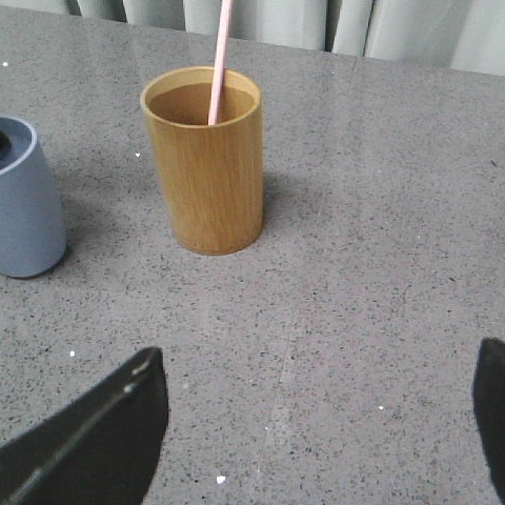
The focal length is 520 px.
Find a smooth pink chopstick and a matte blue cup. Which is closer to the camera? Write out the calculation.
Smooth pink chopstick: pixel (221, 67), depth ≈ 37.9 cm
Matte blue cup: pixel (24, 215), depth ≈ 34.3 cm
Depths: 34.3 < 37.9
Answer: matte blue cup
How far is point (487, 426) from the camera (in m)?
0.108
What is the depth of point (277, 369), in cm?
36.3
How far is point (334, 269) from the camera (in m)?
0.430
